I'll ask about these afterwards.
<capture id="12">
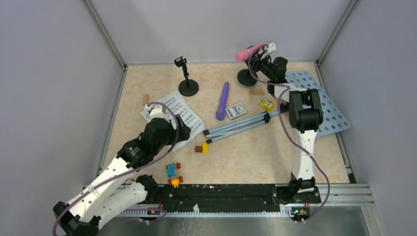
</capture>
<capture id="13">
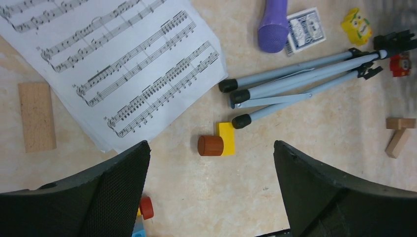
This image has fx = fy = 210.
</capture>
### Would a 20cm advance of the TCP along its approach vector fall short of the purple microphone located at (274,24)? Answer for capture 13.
yes

